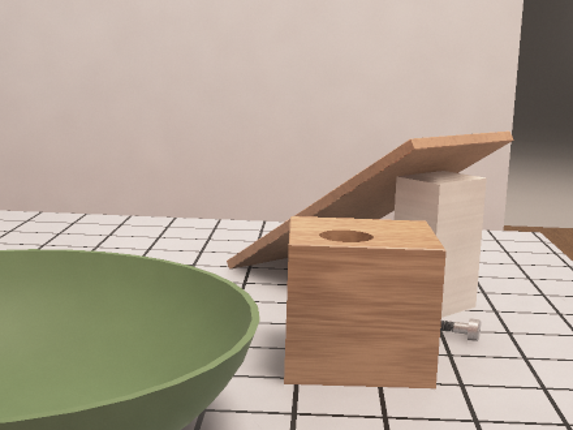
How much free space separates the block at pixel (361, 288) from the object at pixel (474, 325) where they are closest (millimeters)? 15 millimeters
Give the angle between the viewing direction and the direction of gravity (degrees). 78 degrees
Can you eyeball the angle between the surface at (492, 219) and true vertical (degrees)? 0 degrees
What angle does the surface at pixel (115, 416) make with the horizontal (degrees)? 70 degrees
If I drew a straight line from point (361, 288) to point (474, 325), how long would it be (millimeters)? 98 millimeters
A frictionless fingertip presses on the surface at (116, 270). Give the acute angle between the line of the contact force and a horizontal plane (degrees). 20 degrees
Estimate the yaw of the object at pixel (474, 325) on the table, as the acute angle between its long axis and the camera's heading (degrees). 71 degrees
